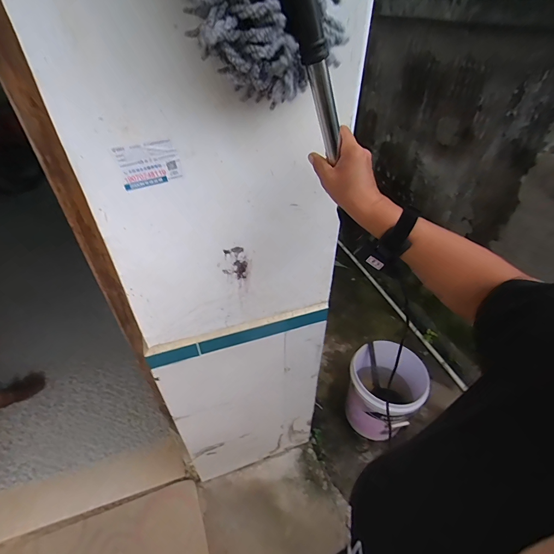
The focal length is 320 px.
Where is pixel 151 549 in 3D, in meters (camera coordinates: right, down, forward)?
(-0.424, 0.922, 1.082)

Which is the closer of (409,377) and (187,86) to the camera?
(187,86)

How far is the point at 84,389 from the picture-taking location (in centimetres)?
148.4

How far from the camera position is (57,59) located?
14.51 inches

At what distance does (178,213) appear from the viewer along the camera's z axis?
535 mm

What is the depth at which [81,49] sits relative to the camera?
1.222 ft

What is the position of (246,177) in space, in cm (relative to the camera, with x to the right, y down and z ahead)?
(-5.1, -16.6, 53.7)

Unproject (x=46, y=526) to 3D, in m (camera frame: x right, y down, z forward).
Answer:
(-0.803, 0.872, 1.116)

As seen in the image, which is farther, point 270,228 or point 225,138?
point 270,228

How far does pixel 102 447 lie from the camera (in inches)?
52.49

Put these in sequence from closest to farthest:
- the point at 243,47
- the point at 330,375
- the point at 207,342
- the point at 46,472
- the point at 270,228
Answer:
the point at 243,47 → the point at 270,228 → the point at 207,342 → the point at 46,472 → the point at 330,375

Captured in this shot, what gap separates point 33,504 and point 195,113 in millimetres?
1511

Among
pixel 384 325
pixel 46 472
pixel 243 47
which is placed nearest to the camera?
pixel 243 47

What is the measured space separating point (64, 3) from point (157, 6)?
3.75 inches

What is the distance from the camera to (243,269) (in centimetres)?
65.1

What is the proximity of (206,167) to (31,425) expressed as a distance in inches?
60.51

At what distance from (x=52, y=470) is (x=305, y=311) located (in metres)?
1.267

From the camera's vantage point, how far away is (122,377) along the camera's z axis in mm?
1521

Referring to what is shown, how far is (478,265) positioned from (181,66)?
0.451 m

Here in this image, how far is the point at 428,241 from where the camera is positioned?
42.1 centimetres

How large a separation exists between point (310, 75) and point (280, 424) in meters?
1.103

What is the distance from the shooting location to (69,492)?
3.944 ft

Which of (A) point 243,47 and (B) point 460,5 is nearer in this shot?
(A) point 243,47
